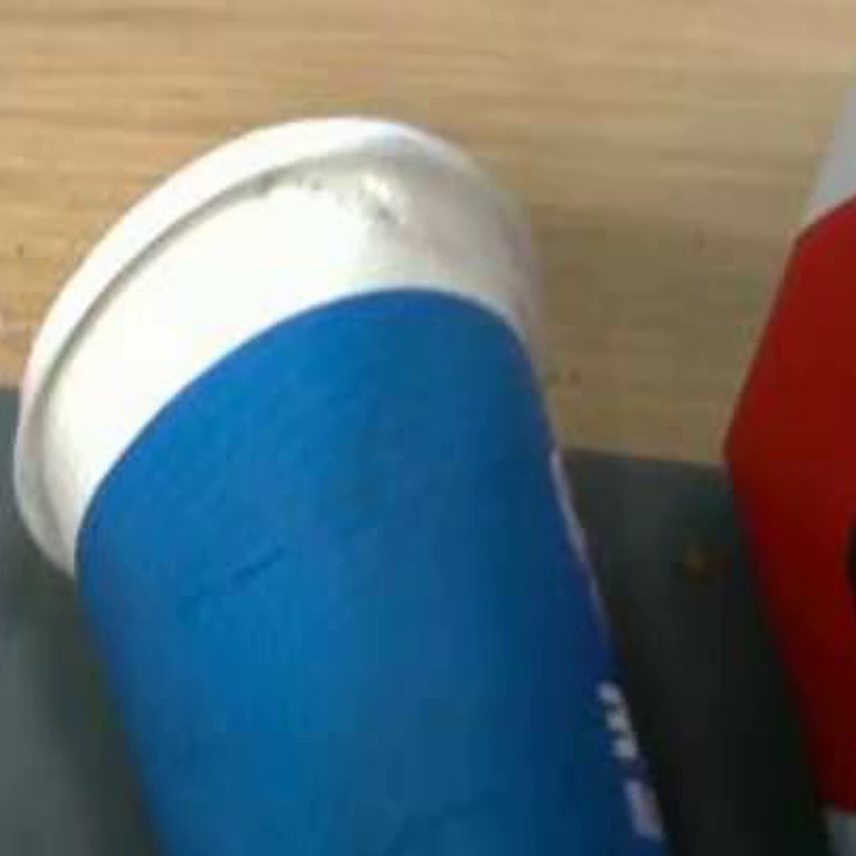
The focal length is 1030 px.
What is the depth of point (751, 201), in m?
0.289
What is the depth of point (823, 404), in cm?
18.6
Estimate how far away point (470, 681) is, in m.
0.126
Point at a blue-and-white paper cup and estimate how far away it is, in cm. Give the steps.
Pixel: (288, 463)
Edge pixels: (131, 741), (604, 628)
Size in the image = sqrt((604 - 131)^2 + (741 - 628)^2) = 486 px
Real size: about 6.7 cm
Distance = focal length * real size / size in the image = 1030 * 6.7 / 486 = 14.2 cm
